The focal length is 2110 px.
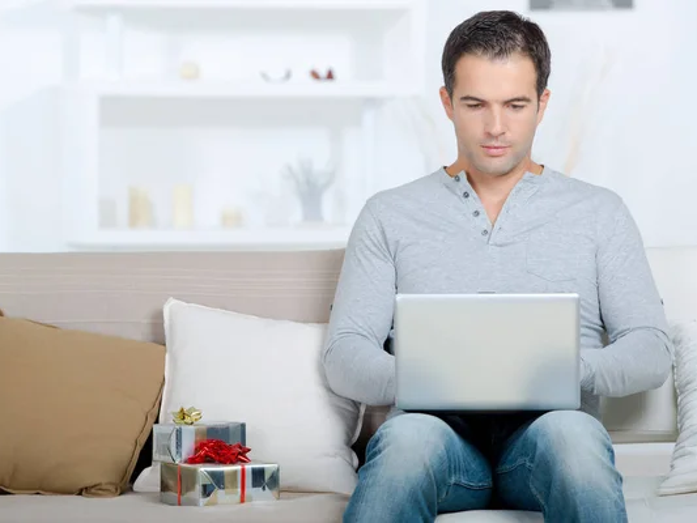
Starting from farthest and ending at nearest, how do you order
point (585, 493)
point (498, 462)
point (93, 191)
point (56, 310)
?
point (93, 191) → point (56, 310) → point (498, 462) → point (585, 493)

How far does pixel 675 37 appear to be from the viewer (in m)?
7.56

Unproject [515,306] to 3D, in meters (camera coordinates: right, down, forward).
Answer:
(0.22, 0.06, 2.73)

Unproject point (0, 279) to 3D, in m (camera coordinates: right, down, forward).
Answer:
(-0.65, 0.03, 3.91)

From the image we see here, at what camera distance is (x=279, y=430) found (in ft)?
11.6

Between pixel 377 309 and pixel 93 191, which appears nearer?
pixel 377 309

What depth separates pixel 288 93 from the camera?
7.18 m

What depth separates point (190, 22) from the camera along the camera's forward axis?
7.63 m

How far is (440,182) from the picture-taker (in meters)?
3.66

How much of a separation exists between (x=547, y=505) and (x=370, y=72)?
500 centimetres

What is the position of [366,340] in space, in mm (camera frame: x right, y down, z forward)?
(30, 128, 3406)

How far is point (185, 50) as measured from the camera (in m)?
7.71

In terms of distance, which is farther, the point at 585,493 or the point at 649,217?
the point at 649,217

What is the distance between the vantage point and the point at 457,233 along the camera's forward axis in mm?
3548

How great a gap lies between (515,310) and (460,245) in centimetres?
79

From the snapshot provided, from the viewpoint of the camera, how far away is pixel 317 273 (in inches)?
154

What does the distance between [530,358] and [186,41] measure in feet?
16.8

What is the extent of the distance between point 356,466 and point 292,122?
409 centimetres

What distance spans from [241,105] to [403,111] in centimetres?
60

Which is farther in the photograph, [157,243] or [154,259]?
[157,243]

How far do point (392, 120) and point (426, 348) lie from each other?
4.76 m

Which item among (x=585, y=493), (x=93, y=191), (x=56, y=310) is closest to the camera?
(x=585, y=493)

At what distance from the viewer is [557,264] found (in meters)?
3.47
